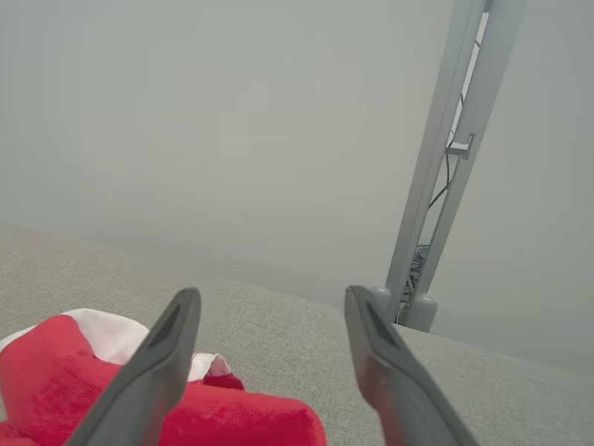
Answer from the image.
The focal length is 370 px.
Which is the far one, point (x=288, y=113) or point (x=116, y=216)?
Point (x=116, y=216).

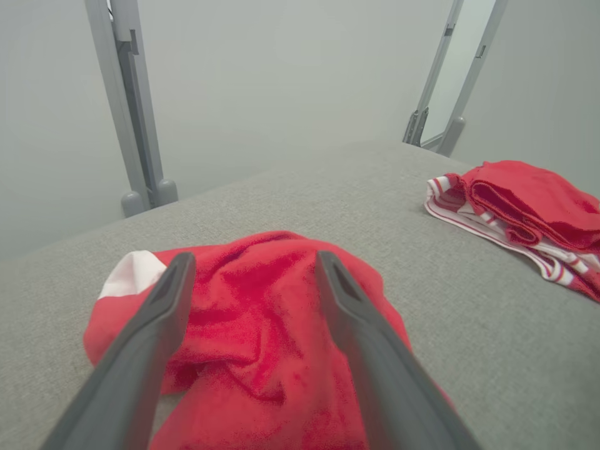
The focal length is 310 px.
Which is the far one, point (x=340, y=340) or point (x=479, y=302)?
Point (x=479, y=302).

